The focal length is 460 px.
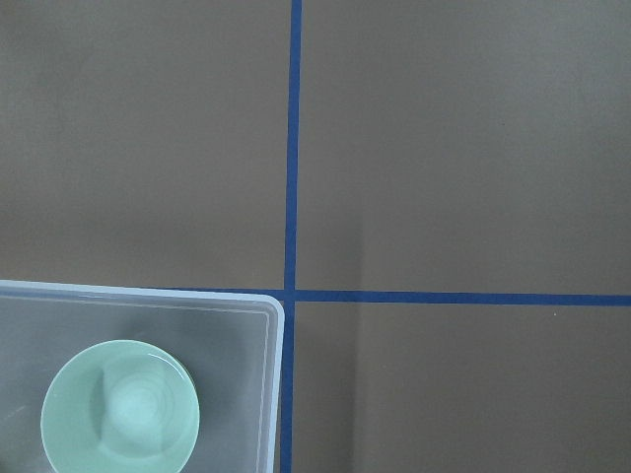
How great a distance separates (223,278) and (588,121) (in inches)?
14.78

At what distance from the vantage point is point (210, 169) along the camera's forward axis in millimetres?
416

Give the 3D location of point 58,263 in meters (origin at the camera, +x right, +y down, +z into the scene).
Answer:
(-0.225, 0.021, 0.401)

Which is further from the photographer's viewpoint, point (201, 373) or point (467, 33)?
point (467, 33)

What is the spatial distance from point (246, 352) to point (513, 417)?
242 millimetres

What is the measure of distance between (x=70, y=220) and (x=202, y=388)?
0.189m

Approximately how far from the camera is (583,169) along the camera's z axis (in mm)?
434

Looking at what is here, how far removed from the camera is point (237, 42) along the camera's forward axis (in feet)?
1.414

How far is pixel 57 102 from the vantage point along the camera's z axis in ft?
1.366

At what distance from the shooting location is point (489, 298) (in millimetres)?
416

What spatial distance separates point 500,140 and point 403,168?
9.7 centimetres

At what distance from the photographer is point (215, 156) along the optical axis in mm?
418

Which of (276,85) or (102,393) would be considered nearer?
(102,393)

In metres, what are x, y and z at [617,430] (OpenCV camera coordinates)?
(0.270, 0.171, 0.408)

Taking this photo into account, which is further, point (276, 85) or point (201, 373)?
point (276, 85)

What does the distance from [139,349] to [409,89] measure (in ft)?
1.103

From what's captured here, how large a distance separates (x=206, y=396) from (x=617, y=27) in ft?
1.731

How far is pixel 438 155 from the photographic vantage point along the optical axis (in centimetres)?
42.8

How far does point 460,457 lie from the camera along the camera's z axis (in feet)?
1.307

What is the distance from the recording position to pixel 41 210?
405 mm

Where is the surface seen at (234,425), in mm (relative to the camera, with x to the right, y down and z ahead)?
(-70, 159, 392)
